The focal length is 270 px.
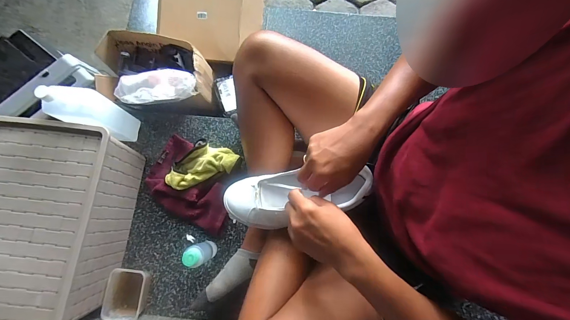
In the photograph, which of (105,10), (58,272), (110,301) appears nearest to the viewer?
(58,272)

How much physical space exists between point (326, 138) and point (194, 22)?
2.181 ft

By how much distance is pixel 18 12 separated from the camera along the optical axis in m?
1.079

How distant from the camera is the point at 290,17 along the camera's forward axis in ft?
3.179

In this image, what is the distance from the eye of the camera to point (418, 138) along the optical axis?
377mm

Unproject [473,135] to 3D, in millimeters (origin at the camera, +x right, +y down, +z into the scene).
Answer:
(200, -26, 281)

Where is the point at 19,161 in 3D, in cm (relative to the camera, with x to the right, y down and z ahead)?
(-52.7, 0.3, 52.7)

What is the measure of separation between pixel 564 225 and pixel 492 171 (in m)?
0.070

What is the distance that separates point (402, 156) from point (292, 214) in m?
0.188

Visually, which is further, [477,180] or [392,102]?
[392,102]

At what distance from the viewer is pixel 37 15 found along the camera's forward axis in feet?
3.538

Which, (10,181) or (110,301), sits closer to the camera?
(10,181)

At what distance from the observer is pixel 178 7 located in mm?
811

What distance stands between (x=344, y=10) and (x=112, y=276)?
125.0 centimetres

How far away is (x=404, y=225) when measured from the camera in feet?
1.259

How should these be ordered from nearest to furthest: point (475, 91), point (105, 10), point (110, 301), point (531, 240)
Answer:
point (531, 240) → point (475, 91) → point (110, 301) → point (105, 10)

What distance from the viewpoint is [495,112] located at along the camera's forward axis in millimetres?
256

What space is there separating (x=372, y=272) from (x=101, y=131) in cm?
55.2

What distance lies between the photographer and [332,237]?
1.183 ft

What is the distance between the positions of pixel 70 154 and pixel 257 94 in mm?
392

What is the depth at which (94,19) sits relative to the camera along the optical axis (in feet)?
3.521

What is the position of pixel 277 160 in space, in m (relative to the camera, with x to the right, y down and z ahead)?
(-0.015, 0.001, 0.574)
